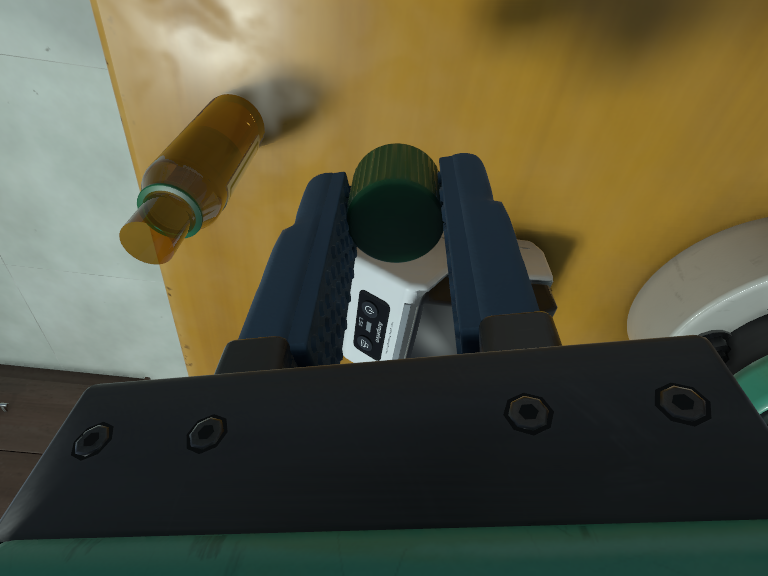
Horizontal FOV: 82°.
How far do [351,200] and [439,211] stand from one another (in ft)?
0.068

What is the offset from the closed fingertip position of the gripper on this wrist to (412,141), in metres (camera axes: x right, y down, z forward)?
(0.012, -0.054, 0.121)

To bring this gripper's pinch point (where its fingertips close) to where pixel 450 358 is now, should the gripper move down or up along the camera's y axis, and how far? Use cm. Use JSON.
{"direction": "down", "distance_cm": 3.3}

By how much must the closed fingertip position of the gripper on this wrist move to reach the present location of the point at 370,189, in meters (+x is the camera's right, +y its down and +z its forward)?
(-0.006, 0.003, -0.018)

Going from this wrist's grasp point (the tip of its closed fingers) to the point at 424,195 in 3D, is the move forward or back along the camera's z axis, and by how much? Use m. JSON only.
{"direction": "back", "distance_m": 0.018}

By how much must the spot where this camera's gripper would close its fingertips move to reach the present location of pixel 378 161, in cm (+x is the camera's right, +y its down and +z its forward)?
(-0.5, -0.6, -1.1)

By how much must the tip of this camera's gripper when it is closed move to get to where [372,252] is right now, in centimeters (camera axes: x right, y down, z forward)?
(-0.6, 1.6, -0.7)

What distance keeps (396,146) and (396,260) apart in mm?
28

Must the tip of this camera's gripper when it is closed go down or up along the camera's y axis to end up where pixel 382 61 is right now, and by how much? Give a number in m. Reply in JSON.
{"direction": "up", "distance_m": 0.084}

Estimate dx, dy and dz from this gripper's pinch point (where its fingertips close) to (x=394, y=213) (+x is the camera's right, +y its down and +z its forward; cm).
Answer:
(-0.1, 0.8, -1.5)

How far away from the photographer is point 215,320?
0.337 m

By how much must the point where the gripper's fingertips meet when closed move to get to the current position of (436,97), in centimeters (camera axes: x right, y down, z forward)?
(2.3, -7.1, 10.6)

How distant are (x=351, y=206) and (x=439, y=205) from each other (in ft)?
0.067

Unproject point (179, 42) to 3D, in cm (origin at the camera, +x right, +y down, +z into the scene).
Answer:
(-9.7, -11.7, 21.2)

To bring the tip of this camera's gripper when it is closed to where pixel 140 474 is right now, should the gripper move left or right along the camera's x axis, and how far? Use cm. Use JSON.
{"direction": "left", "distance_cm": 2.9}

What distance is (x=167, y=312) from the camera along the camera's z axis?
141.8cm

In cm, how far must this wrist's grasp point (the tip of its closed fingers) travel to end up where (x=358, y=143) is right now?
13.5

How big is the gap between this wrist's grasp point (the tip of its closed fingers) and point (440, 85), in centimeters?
12.9

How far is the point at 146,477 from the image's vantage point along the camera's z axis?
47mm

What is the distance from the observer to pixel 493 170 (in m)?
0.249
